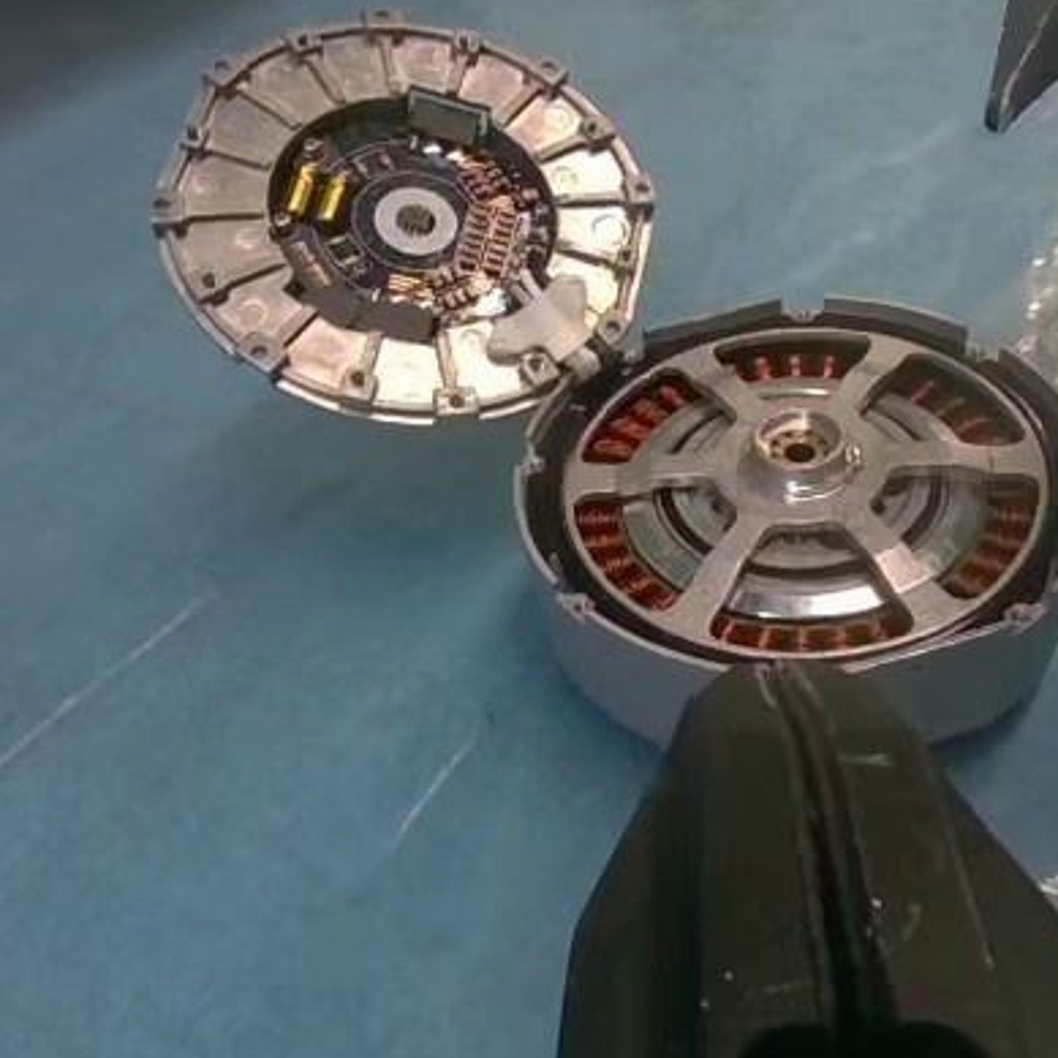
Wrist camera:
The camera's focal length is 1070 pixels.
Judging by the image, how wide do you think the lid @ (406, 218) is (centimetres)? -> 9.1
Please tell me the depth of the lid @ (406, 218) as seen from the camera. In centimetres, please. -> 20.7
